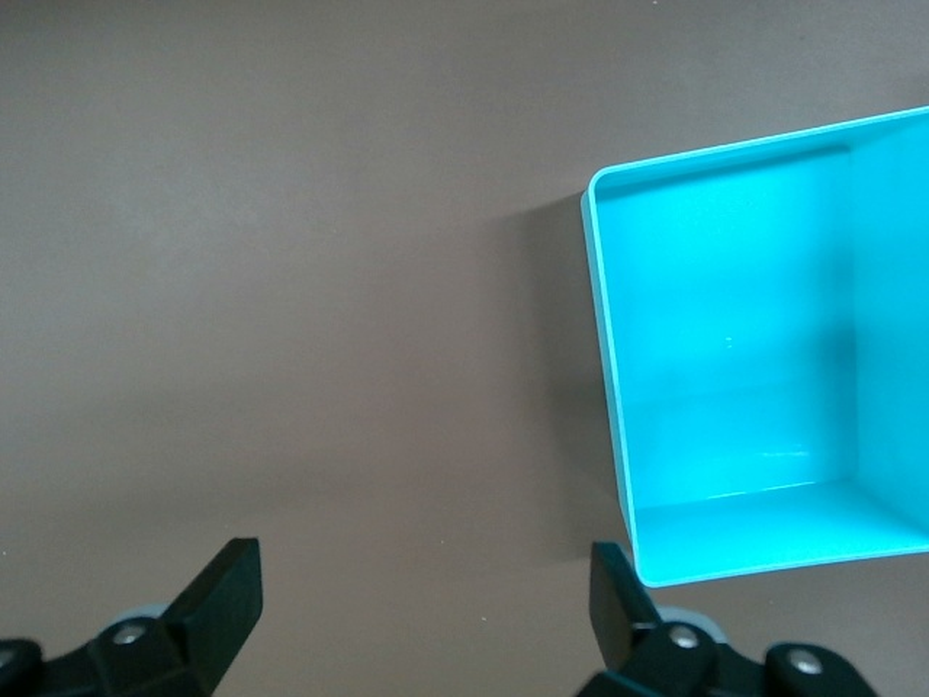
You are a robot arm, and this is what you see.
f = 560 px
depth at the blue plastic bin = 48.5 cm.
